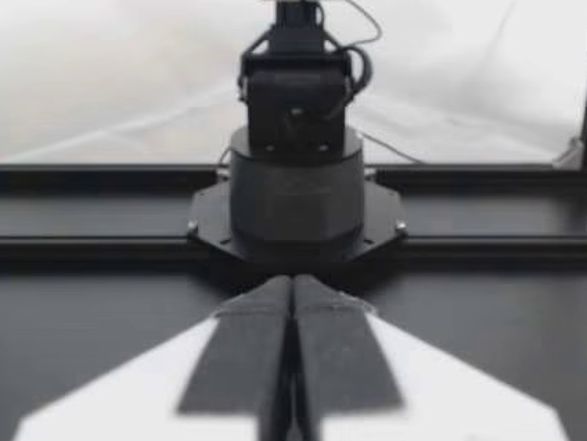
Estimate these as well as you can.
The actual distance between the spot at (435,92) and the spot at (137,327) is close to four hundred ninety-six millimetres.
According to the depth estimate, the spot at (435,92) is one thousand fourteen millimetres from the camera.
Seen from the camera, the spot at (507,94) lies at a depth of nine hundred eighty millimetres.
